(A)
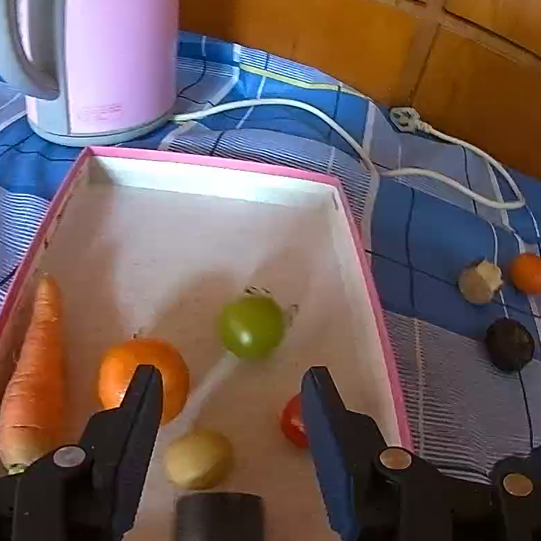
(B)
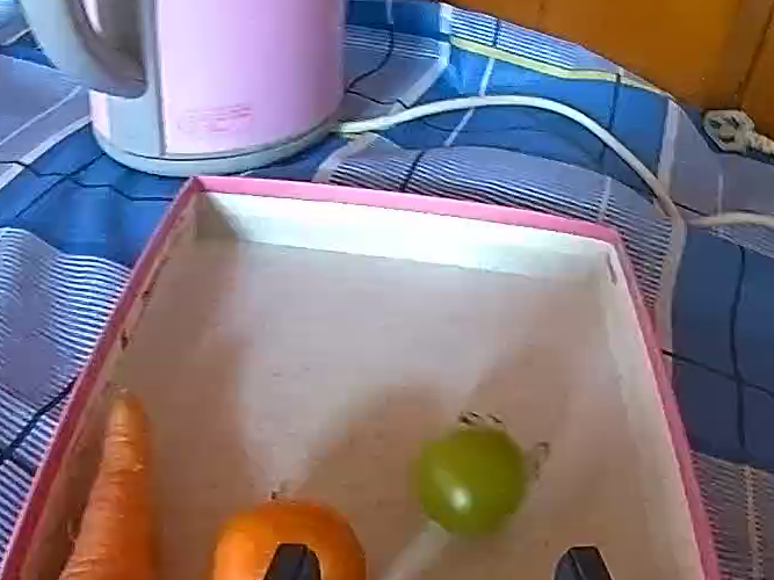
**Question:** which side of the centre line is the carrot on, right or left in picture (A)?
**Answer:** left

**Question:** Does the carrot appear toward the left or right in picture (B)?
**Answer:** left

